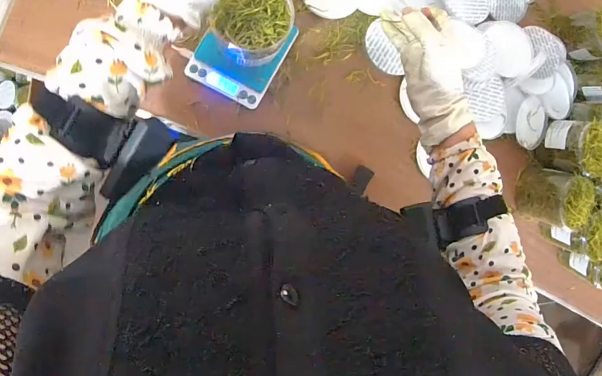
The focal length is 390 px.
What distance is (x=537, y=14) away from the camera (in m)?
0.543

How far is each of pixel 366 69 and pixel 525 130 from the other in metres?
0.279

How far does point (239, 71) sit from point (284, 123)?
90 millimetres

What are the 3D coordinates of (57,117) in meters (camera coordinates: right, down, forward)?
(-0.159, -0.050, 0.215)

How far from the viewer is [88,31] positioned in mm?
214

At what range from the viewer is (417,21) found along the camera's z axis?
1.152ft

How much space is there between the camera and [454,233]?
0.369m

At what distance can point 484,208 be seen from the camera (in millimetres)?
354

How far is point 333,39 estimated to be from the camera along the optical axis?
49.8 cm

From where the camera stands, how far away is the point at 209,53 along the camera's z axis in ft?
1.511

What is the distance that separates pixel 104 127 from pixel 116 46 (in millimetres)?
59

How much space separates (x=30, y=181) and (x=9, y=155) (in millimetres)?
25

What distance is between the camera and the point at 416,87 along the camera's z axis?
38.4 centimetres

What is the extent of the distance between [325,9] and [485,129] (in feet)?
0.942

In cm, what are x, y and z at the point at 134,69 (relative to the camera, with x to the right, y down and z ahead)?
(-10.7, -8.0, 22.7)

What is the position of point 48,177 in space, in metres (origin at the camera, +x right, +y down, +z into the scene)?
(-0.165, -0.009, 0.214)

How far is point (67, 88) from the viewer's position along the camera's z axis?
21.5 cm

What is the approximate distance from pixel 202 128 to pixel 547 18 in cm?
64.2
